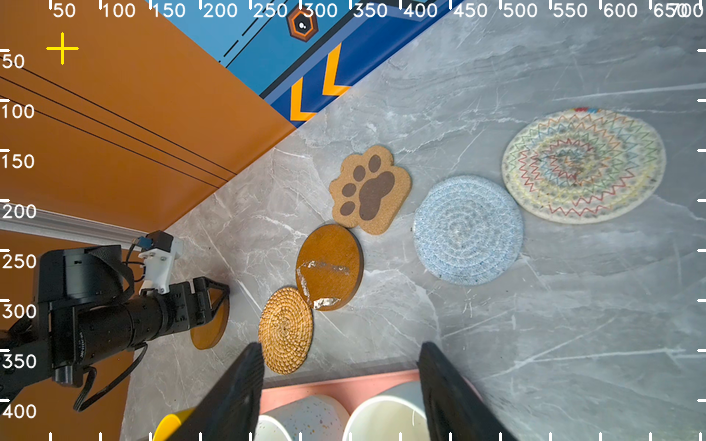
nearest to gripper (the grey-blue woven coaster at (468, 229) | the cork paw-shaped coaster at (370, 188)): the grey-blue woven coaster
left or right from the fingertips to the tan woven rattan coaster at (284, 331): left
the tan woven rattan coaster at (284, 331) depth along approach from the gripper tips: 186 millimeters
